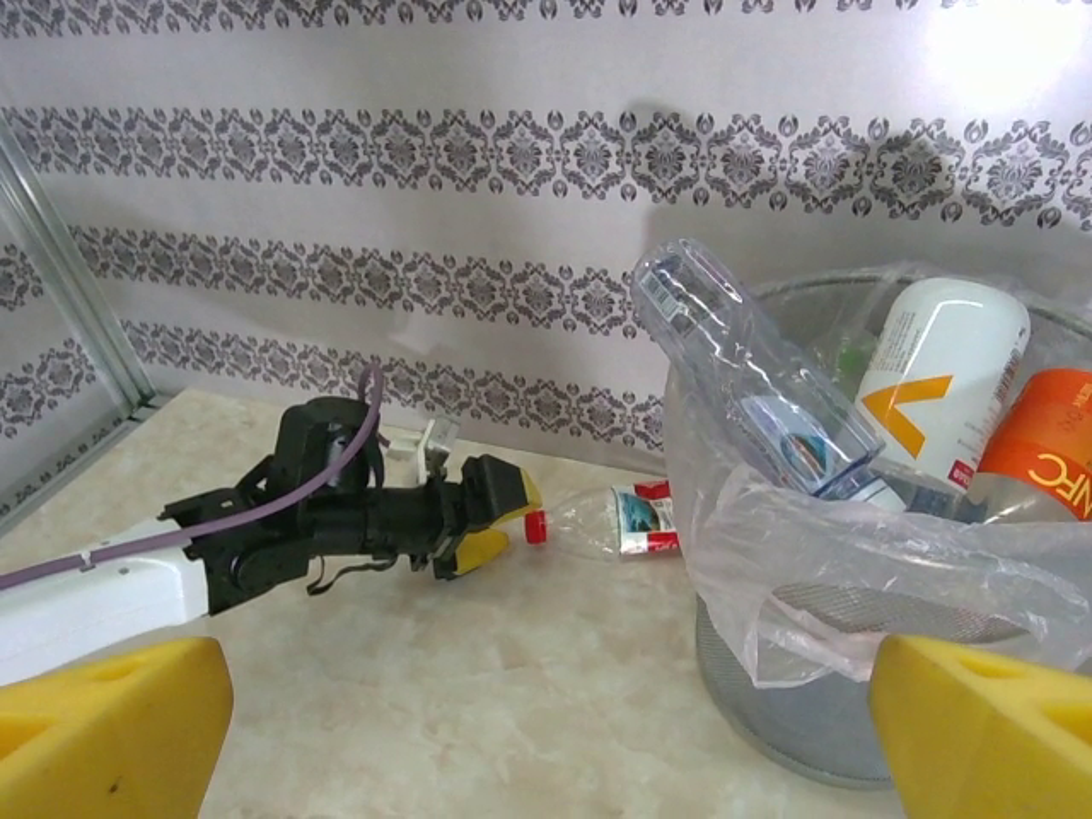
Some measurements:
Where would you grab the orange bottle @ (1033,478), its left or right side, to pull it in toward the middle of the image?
left

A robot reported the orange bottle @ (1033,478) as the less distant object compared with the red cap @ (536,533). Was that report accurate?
yes

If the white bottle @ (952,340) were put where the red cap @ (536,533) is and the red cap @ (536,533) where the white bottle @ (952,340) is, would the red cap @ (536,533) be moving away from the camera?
no

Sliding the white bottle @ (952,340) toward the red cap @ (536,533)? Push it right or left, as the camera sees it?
left

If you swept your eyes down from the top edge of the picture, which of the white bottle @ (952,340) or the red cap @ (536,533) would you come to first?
the white bottle

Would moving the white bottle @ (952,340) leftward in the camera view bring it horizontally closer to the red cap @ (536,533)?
yes

